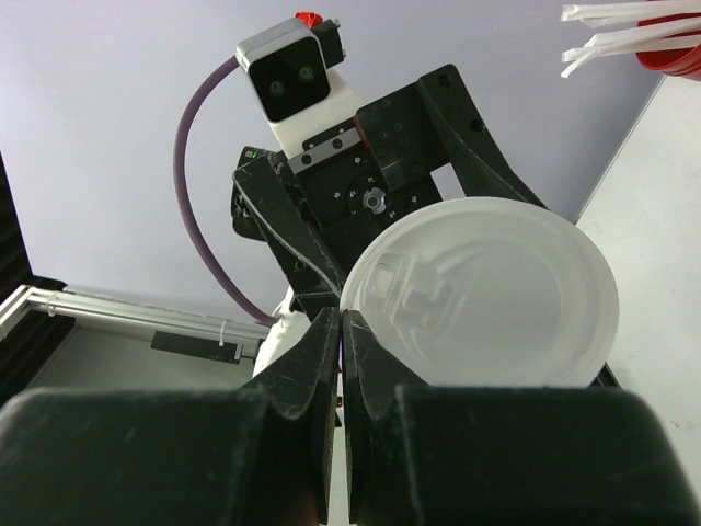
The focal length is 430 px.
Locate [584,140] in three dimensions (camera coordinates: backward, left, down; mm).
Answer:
(-651, -359, -184)

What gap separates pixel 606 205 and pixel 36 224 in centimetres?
92.4

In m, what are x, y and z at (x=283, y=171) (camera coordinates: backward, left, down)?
(-0.240, 0.036, -0.050)

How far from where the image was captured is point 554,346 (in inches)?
6.01

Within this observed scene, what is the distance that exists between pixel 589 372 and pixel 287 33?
0.696 ft

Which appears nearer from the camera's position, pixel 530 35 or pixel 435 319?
pixel 435 319

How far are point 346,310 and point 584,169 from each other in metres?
0.677

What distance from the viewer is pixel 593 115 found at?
628 mm

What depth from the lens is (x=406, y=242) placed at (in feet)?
0.502

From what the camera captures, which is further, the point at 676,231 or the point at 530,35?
the point at 530,35

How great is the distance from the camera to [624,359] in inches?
20.53

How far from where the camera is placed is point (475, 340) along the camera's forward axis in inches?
6.08

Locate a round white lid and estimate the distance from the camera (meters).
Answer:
(482,297), 0.152 meters

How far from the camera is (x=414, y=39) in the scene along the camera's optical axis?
1.884 ft

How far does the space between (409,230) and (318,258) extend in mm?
61

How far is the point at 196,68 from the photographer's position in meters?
0.583

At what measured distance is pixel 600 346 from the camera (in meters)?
0.146

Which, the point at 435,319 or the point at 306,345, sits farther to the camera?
the point at 435,319
